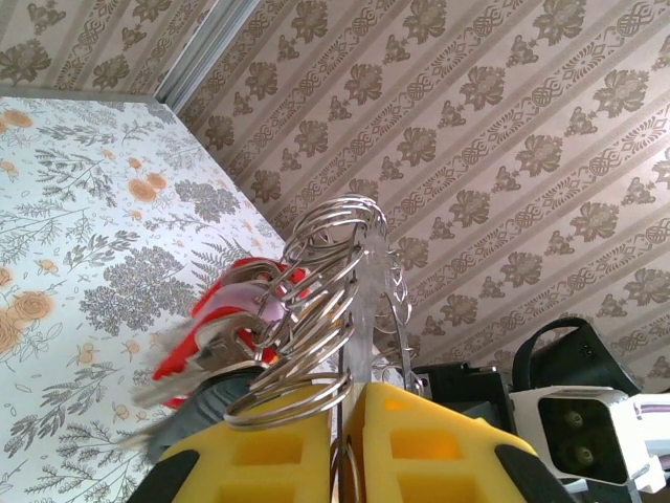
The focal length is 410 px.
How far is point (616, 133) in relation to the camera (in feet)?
2.010

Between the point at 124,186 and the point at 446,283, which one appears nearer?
the point at 124,186

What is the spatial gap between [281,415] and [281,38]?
2.532 feet

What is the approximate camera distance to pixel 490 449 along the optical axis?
0.062 metres

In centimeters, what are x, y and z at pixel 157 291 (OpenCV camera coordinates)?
(-21.9, 4.8, 49.2)

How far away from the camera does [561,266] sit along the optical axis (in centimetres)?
69.3

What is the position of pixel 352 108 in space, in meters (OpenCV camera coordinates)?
(0.024, -0.254, 0.720)

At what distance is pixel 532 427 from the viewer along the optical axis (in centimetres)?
24.4

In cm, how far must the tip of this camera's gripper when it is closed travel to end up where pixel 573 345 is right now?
26.7

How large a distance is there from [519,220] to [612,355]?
44.0cm

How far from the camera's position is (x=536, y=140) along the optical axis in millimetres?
648

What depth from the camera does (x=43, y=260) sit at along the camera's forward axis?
41.2cm

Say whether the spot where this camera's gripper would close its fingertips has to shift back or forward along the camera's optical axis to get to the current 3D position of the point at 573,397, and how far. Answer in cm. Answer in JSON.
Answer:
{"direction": "forward", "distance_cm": 12.6}

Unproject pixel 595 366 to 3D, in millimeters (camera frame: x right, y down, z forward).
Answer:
(181, 80, 285)

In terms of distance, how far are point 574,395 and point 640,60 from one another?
1.923 feet

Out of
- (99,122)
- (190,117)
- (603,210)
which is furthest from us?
(190,117)

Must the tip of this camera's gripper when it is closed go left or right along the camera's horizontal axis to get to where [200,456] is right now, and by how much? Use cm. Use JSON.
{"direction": "left", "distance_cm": 2.3}

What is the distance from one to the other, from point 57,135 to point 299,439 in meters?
0.609

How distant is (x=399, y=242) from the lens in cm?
76.6

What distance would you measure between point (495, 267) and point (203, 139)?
62.1cm

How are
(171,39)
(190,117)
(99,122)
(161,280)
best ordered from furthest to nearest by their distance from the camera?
(190,117) → (171,39) → (99,122) → (161,280)

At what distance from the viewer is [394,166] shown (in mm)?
727

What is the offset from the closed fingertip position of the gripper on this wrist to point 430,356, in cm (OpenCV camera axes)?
(18.3, 17.5, 72.3)

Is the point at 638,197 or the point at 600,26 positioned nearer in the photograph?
the point at 600,26

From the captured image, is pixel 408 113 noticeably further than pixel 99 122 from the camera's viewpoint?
Yes

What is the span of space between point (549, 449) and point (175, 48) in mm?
804

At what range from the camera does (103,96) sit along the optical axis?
65.8 cm
